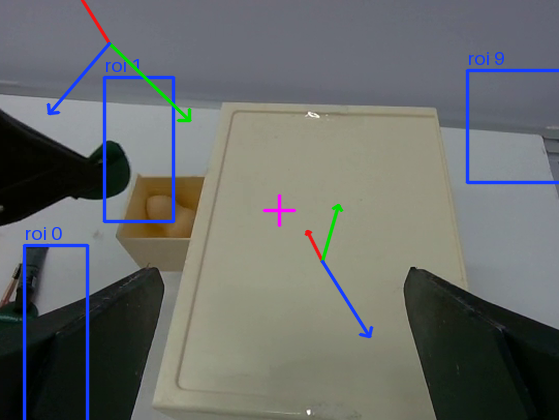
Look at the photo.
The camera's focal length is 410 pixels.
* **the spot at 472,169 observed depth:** 22.9 in
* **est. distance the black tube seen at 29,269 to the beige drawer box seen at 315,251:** 16.7 in
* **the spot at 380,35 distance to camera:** 21.9 in
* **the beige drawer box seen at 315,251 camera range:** 10.0 in
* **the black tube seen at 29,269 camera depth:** 19.9 in
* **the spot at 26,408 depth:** 2.8 in
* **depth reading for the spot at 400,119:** 12.3 in
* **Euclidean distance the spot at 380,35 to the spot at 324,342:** 18.5 in
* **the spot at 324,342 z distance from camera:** 8.7 in
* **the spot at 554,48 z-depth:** 20.9 in
